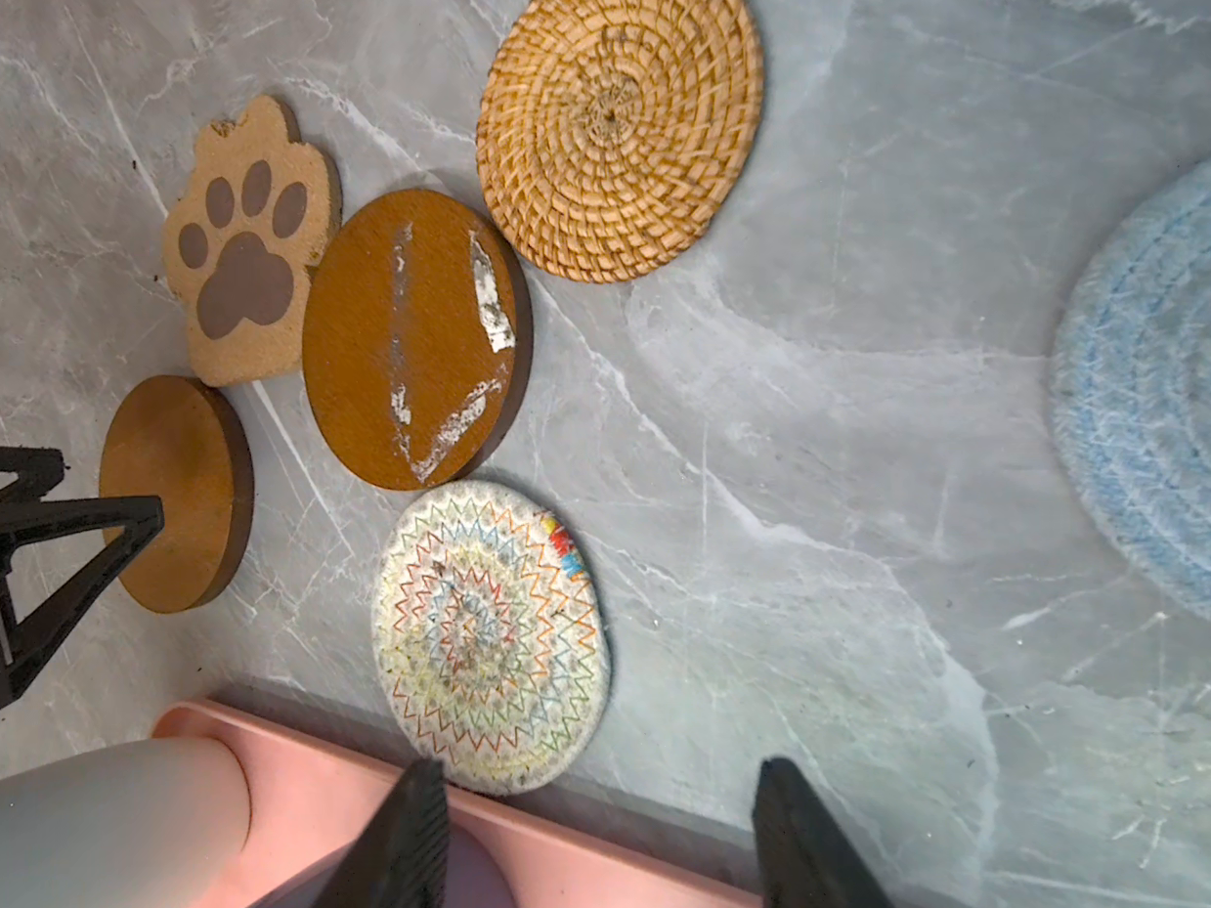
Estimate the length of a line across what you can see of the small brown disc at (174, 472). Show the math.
Actual size ~ 10.7 cm
Endpoints: (153, 378), (205, 602)
Size in the image = sqrt((205 - 153)**2 + (602 - 378)**2) = 230 px
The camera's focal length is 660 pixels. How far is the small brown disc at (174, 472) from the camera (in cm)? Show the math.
Depth = focal length * actual size / size in the image = 660 * 10.7 / 230 = 30.7 cm
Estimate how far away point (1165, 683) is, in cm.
15.9
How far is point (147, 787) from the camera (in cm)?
26.9
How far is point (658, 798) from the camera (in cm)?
21.7
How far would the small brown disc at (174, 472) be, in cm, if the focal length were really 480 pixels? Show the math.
Depth = focal length * actual size / size in the image = 480 * 10.7 / 230 = 22.3 cm
